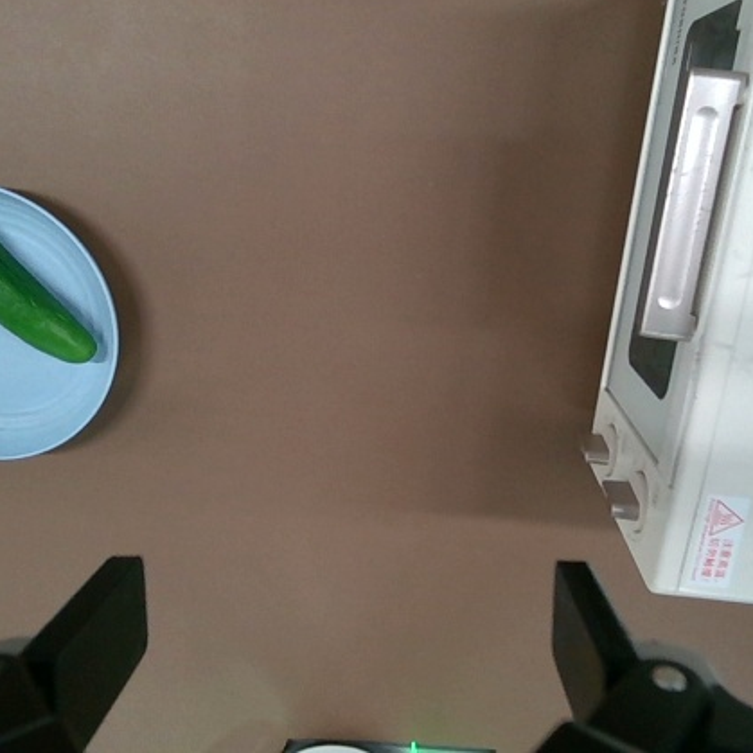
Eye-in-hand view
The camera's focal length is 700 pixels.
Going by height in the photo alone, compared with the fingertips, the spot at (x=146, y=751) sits lower.
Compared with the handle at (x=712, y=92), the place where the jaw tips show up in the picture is lower.
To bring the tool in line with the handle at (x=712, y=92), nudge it right.
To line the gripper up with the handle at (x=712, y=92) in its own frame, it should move 6.1 inches to the right and 5.5 inches up.
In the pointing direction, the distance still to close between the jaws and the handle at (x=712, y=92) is 7.6 inches.
